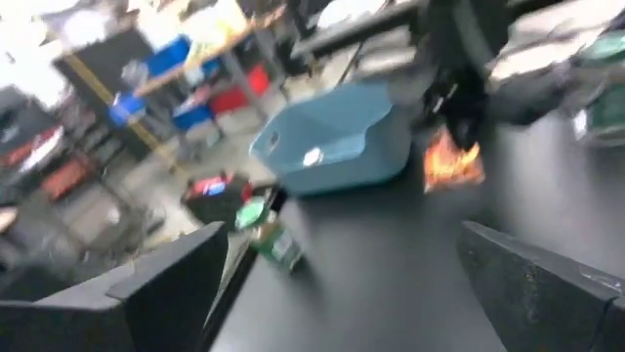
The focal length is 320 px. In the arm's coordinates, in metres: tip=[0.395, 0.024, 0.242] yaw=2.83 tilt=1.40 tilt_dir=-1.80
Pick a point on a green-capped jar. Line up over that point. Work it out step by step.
Green-capped jar: pixel (269, 236)
Where the gripper would land: below the picture
Offset right in the picture: about -0.158 m
Offset up in the picture: about 0.247 m
Picture right, in the arm's axes = (cos(yaw), sin(yaw)) = (cos(2.83), sin(2.83)) = (-0.952, 0.307)
Picture up, in the arm's axes = (-sin(yaw), cos(yaw)) = (-0.307, -0.952)
Move = offset right * picture right + offset up * picture up = -0.158 * (-0.952, 0.307) + 0.247 * (-0.307, -0.952) = (0.075, -0.284) m
Target = tip + move = (0.395, 0.024) + (0.075, -0.284) = (0.470, -0.260) m
Distance to move = sqrt(0.075^2 + (-0.284)^2) = 0.294 m
Lined up before moving (within 0.02 m)? 0.294 >= 0.02, so no
